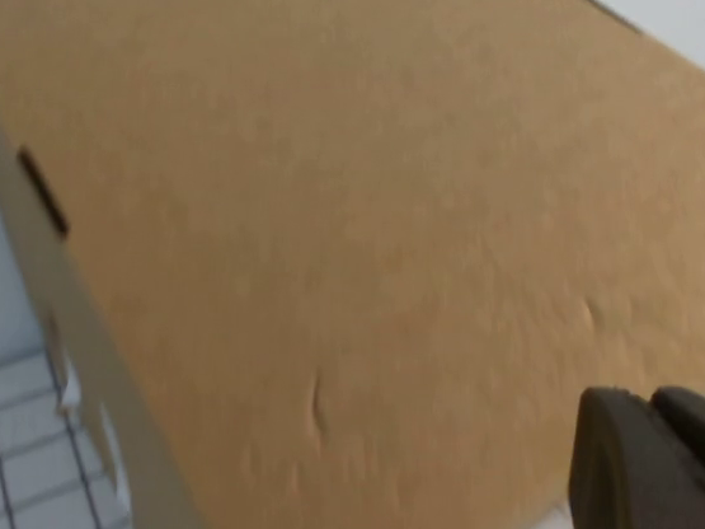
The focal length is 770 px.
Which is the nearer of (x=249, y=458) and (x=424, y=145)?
(x=249, y=458)

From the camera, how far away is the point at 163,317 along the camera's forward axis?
257 mm

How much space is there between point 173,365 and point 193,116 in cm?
12.5

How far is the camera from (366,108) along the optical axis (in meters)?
0.336

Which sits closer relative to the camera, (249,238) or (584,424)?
(584,424)

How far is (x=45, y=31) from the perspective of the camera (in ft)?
1.199

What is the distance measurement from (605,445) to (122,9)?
0.348 meters

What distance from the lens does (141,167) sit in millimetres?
304

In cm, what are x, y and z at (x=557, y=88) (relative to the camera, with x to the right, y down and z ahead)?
(9.2, -7.9, 35.0)

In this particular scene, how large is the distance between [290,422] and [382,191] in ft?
0.353

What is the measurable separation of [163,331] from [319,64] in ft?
0.523

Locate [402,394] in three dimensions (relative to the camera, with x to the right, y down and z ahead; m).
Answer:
(0.015, 0.041, 0.240)

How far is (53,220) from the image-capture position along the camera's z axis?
0.285 meters

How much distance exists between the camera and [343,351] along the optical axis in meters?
0.250

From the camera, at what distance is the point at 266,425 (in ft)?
0.757

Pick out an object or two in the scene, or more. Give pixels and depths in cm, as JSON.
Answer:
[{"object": "top lid", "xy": [351, 221], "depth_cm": 28.9}]

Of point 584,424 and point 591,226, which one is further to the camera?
point 591,226

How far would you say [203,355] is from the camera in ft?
0.810
